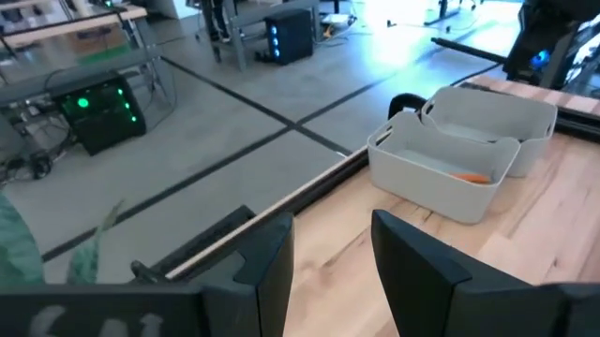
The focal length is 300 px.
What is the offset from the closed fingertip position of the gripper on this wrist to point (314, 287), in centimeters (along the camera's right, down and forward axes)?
(0.4, 12.7, 27.0)

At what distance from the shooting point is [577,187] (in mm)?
468

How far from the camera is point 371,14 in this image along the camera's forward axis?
173.91 inches

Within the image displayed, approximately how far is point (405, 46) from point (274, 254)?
12.391 feet

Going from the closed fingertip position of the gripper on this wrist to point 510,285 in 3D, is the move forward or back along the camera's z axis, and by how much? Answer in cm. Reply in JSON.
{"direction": "back", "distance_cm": 5.4}

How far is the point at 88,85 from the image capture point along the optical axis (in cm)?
213.7

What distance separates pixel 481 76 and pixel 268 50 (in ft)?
9.732

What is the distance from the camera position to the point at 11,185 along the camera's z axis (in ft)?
6.859

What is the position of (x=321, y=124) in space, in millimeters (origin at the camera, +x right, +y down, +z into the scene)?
(134, -344, 2264)

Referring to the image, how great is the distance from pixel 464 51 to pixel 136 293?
3599 millimetres

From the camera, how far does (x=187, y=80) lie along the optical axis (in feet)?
10.776

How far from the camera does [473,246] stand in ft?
1.328

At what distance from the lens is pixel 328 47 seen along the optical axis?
11.884 ft

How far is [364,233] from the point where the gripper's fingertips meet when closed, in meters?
0.345

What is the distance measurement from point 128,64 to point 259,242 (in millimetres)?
2831

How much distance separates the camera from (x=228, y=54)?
3784mm

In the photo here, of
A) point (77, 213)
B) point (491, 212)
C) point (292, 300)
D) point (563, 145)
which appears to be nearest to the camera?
point (292, 300)

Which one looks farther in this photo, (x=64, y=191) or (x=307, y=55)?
(x=307, y=55)

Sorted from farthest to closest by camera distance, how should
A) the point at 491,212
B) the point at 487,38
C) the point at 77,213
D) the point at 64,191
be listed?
1. the point at 487,38
2. the point at 64,191
3. the point at 77,213
4. the point at 491,212

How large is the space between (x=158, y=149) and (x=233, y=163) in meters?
0.667

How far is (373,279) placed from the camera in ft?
1.251

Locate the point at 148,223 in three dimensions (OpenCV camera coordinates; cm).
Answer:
(-84.3, 28.5, 165.0)

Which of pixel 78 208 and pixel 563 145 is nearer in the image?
pixel 563 145

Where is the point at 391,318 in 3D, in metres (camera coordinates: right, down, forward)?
(0.100, 0.167, 0.341)

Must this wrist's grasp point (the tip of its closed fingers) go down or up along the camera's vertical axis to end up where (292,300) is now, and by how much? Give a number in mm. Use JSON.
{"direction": "down", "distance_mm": 138}

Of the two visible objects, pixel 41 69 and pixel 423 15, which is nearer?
pixel 41 69

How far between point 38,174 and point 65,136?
17.06 inches
